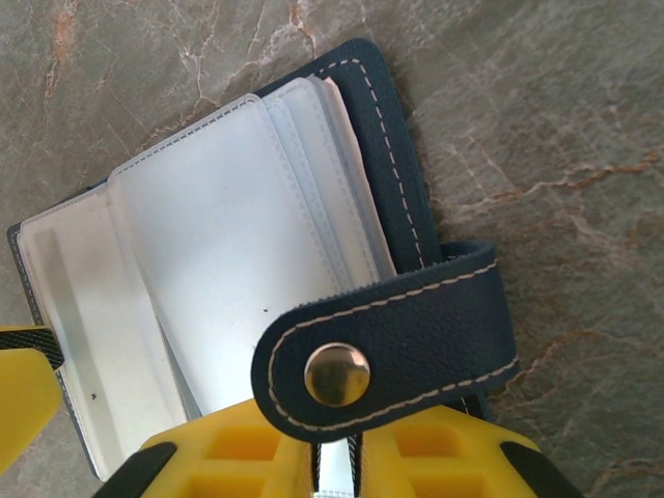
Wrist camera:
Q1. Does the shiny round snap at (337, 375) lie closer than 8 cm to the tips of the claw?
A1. yes

